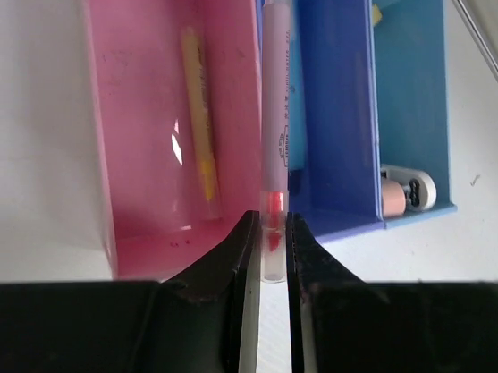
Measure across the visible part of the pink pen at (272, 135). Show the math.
Actual span ≈ 1.0 cm
Endpoints: (262, 135), (287, 136)
Span in the image = sqrt((287 - 262)^2 + (136 - 135)^2) = 25 px
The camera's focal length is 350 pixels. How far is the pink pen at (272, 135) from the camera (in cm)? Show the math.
Distance = focal length * actual span / span in the image = 350 * 1.0 / 25 = 14.0 cm
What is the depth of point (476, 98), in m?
0.39
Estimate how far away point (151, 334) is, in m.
0.04
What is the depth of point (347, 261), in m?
0.30
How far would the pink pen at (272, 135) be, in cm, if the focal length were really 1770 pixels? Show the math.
Distance = focal length * actual span / span in the image = 1770 * 1.0 / 25 = 70.8 cm
